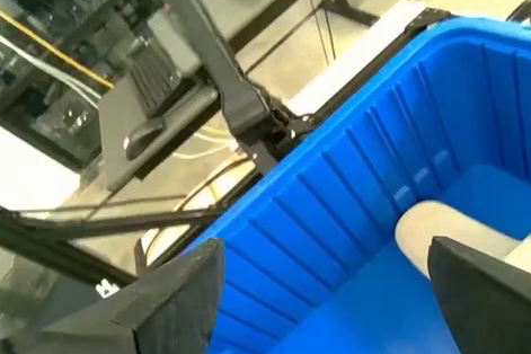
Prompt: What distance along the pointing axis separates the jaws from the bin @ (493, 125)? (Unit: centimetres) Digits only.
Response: 30.4

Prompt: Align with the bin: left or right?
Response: right

